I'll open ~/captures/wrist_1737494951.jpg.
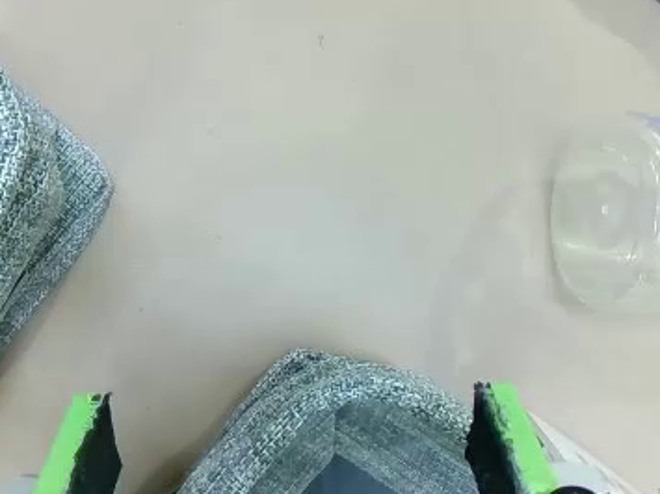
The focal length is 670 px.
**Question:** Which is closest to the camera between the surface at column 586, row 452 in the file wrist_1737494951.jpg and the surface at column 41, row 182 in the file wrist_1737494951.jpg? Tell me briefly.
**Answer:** That's the surface at column 41, row 182 in the file wrist_1737494951.jpg.

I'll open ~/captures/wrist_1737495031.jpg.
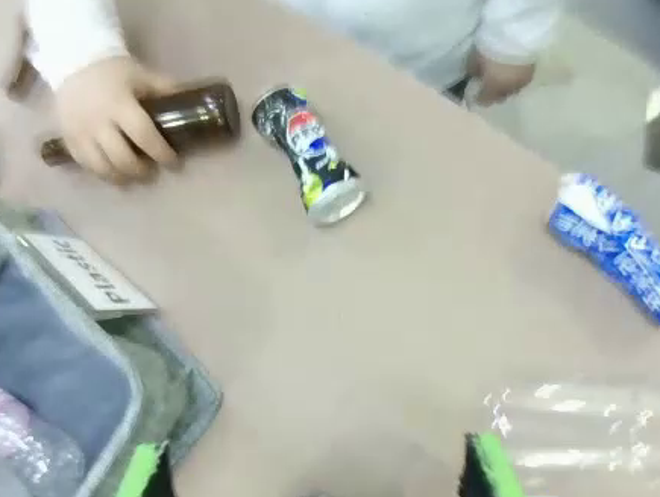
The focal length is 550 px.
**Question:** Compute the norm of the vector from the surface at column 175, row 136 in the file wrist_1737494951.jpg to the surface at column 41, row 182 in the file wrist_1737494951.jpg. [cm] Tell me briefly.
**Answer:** ~10.1 cm

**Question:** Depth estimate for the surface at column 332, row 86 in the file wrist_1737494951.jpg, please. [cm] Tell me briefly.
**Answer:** Maybe 28.4 cm.

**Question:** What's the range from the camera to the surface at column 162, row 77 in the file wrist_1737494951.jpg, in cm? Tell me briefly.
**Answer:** 26.8 cm, roughly.

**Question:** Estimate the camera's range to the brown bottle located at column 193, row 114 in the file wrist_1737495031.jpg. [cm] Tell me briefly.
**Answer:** That's 44.2 cm.

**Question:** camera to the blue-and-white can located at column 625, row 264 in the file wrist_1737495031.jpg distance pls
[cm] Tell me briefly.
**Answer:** It's 35.9 cm away.

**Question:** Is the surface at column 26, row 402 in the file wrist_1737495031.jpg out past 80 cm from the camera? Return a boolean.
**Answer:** false

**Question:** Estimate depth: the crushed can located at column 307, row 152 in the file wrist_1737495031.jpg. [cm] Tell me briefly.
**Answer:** About 41.2 cm.

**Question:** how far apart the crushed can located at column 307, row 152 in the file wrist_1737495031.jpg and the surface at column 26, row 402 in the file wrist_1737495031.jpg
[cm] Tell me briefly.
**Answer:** Estimated: 32.7 cm.

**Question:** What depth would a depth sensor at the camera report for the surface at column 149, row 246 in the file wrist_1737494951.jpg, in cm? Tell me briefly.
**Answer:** 25.9 cm.

